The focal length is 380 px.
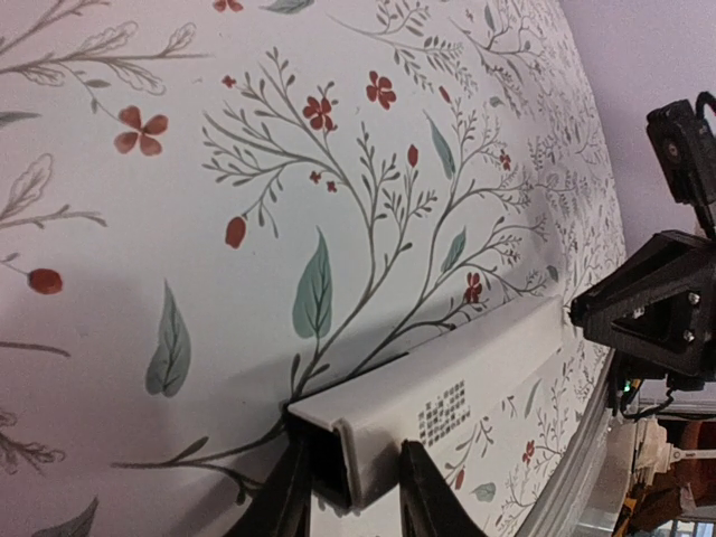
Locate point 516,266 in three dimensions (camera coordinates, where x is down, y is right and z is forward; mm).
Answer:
(2, 91, 203)

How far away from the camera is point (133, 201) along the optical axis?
7.8 centimetres

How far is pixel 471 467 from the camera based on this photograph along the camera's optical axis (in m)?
0.16

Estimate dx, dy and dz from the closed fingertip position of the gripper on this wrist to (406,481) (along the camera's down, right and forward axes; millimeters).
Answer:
(1, 12, -13)

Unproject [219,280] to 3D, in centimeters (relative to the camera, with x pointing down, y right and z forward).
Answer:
(0.4, -3.4, 9.2)

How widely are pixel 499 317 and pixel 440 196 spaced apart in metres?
0.06

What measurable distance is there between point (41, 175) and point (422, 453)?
109 millimetres

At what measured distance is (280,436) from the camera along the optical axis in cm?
9.9

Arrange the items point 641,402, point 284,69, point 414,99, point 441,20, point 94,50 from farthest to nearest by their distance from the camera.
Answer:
point 641,402
point 441,20
point 414,99
point 284,69
point 94,50

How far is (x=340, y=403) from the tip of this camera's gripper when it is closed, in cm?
1.6

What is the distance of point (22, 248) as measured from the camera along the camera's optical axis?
60mm

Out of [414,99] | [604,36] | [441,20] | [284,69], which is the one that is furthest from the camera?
[604,36]

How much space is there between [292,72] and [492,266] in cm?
13.1

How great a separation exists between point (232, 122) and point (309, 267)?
1.86 inches

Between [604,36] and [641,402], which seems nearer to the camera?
[604,36]

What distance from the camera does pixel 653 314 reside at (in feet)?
0.57

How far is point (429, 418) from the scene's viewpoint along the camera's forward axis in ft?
0.33

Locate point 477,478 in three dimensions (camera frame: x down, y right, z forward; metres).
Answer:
(0.108, 0.062, 0.165)

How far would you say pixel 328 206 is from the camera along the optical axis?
117 mm

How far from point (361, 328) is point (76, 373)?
85 mm

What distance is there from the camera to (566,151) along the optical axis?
0.31 meters

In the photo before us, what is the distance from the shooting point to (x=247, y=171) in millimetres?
99

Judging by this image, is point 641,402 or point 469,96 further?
point 641,402

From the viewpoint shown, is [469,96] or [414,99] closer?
[414,99]

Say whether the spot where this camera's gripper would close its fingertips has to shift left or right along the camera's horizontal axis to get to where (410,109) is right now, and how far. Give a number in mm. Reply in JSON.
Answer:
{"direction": "right", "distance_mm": 23}

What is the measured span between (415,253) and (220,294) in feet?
0.25

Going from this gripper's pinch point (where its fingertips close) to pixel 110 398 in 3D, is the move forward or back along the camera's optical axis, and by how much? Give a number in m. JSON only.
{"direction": "back", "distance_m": 0.023}
